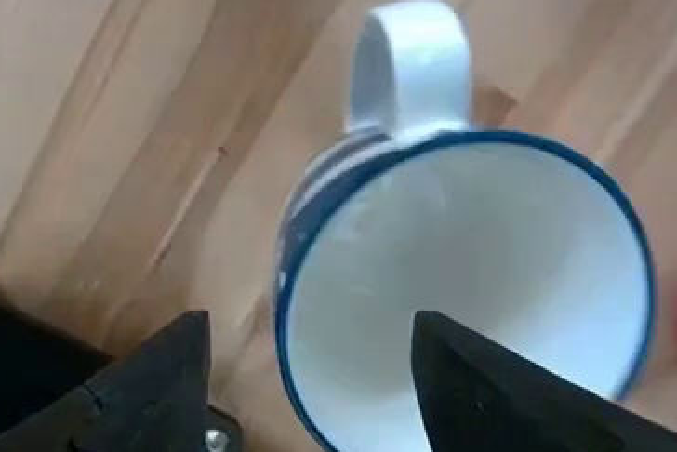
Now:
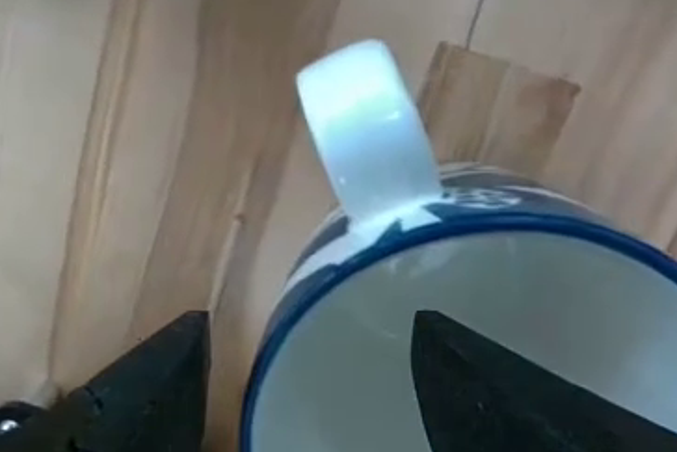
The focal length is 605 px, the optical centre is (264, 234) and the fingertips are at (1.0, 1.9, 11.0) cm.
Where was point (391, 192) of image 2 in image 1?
[429, 116]
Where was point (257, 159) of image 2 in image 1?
[249, 99]
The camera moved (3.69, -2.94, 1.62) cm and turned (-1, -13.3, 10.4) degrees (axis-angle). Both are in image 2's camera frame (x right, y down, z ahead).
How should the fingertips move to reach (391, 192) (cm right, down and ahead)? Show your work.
Match in image 1: (429, 116)
Lens distortion: small
Without the rotation = (429, 116) rotated by (1, 13.3, -10.4) degrees = (565, 49)
Parallax in x = 565 - 391 = 174 px
Pixels from centre = 565 - 264 = 301 px
Depth = (focal length * move right - pixels from centre * move ahead) / parallax = (605 * 3.69 - 301 * 1.62) / 174 = (2232.45 - 487.62) / 174 = 1744.83 / 174 = 10.0 cm
Right of the camera = (x - centre x) * depth / focal length = (391 - 264) * 10.0 / 605 = 2.1 cm
Down from the camera = (y - centre y) * depth / focal length = (192 - 234) * 10.0 / 605 = -0.7 cm
From the fingertips = (right, down, depth) - fingertips = (2.1, -0.7, 10.0) - (1.0, 1.9, 11.0) = (1.1, -2.6, -1.0) cm
Would closing now pinch that exact spot? no
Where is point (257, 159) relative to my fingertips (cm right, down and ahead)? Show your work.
Match in image 1: (249, 99)
Lens distortion: small
Without the rotation = (249, 99) rotated by (1, 13.3, -10.4) degrees = (365, 78)
Parallax in x = 365 - 257 = 108 px
Pixels from centre = 365 - 264 = 101 px
Depth = (focal length * move right - pixels from centre * move ahead) / parallax = (605 * 3.69 - 101 * 1.62) / 108 = (2232.45 - 163.62) / 108 = 2068.83 / 108 = 19.2 cm
Right of the camera = (x - centre x) * depth / focal length = (257 - 264) * 19.2 / 605 = -0.2 cm
Down from the camera = (y - centre y) * depth / focal length = (159 - 234) * 19.2 / 605 = -2.4 cm
From the fingertips = (right, down, depth) - fingertips = (-0.2, -2.4, 19.2) - (1.0, 1.9, 11.0) = (-1.2, -4.3, 8.2) cm
Would closing now pinch that exact spot? no
